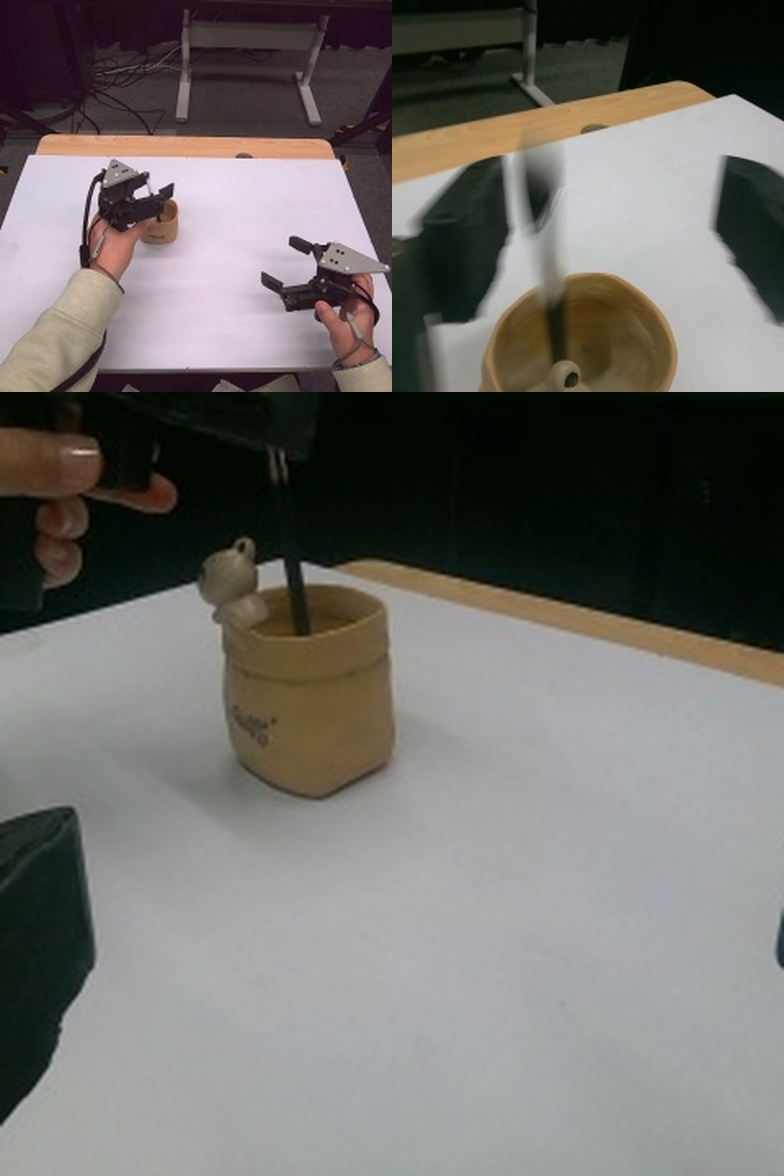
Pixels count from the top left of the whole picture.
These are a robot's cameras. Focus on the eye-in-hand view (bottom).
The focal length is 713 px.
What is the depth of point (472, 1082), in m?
0.20
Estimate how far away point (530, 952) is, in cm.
23.9
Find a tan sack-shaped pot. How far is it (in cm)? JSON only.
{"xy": [314, 713], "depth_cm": 30.5}
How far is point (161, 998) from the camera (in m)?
0.23
